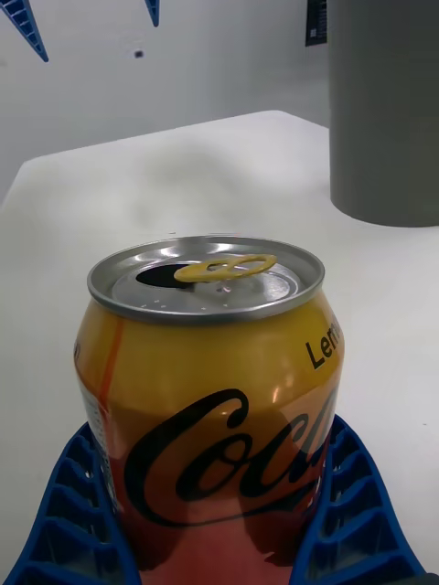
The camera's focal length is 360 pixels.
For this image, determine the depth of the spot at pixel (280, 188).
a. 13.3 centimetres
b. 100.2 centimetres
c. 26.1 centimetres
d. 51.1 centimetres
d.
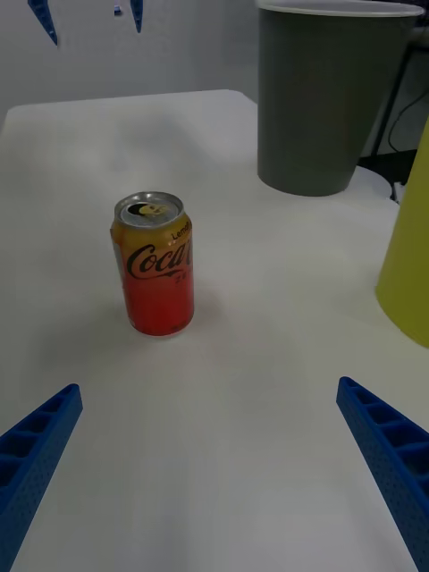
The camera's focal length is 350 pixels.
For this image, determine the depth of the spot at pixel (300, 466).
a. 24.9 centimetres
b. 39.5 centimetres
a.
